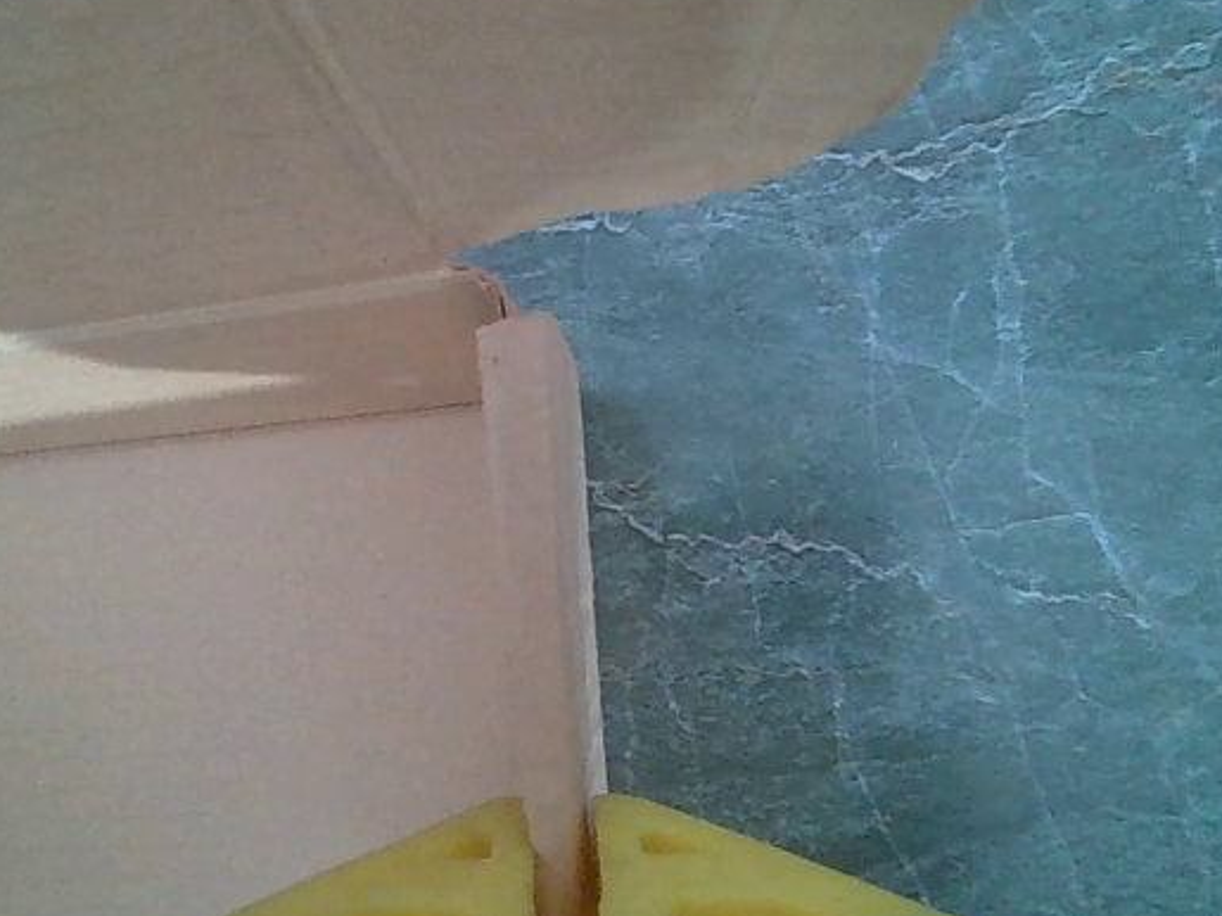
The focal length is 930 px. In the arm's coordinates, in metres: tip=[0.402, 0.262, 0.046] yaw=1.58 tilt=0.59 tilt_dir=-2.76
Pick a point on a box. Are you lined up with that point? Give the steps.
Box: pixel (195, 554)
Where the gripper would land: (619, 780)
Error right in the picture ≈ -0.057 m
Error up in the picture ≈ 0.030 m
Picture right, in the arm's axes = (cos(yaw), sin(yaw)) = (cos(1.58), sin(1.58)) = (-0.009, 1.000)
Picture up, in the arm's axes = (-sin(yaw), cos(yaw)) = (-1.000, -0.009)
Move = error right × picture right + error up × picture up = -0.057 × (-0.009, 1.000) + 0.030 × (-1.000, -0.009) = (-0.029, -0.057) m
Target = tip + move = (0.402, 0.262) + (-0.029, -0.057) = (0.373, 0.205) m
Distance to move = √((-0.029)² + (-0.057)²) = 0.064 m
Lined up (within 0.02 m)? 0.064 ≥ 0.02, so no
